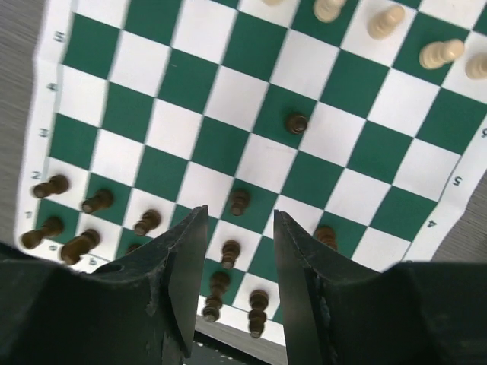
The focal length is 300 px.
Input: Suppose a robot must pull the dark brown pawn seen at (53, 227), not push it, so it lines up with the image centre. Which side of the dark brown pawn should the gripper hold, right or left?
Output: right
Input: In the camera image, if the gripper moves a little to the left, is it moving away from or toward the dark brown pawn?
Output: toward
